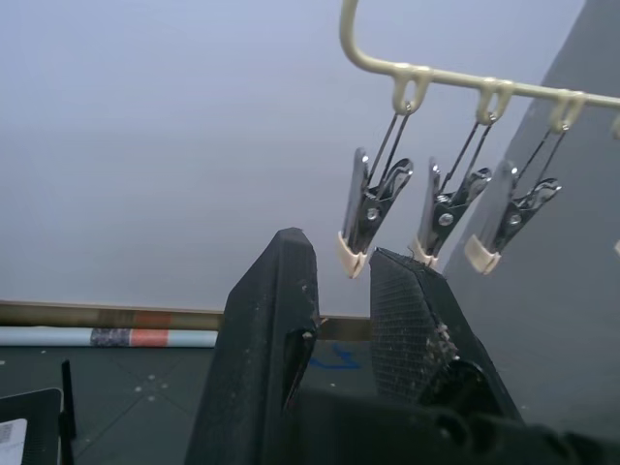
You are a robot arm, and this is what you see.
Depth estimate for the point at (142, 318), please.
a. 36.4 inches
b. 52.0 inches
a. 36.4 inches
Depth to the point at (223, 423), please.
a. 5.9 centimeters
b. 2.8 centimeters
a. 5.9 centimeters
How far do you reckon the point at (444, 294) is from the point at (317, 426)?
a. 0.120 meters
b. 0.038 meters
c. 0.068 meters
b. 0.038 meters
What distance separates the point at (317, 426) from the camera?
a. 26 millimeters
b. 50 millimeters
b. 50 millimeters
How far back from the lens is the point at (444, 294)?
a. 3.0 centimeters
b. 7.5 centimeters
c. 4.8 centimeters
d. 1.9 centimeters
b. 7.5 centimeters
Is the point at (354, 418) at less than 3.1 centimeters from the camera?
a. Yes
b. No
b. No
